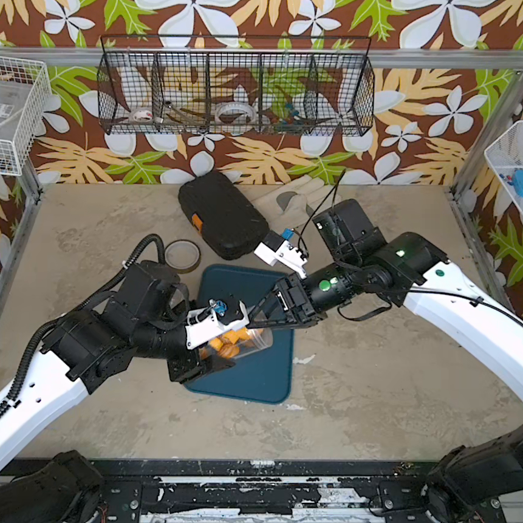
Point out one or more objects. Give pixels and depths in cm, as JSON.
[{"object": "black plastic tool case", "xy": [217, 209], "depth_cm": 110.3}, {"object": "black base rail", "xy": [124, 494], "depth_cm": 76.5}]
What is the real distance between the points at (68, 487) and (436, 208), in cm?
109.0
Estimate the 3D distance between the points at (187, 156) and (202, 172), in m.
0.06
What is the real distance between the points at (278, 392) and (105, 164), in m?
0.74
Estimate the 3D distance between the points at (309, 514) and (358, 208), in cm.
53.2
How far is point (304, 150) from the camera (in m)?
1.18
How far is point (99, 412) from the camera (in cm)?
85.8
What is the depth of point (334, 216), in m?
0.59
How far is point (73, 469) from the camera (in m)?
0.66
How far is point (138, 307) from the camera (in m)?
0.53
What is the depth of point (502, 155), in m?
1.08
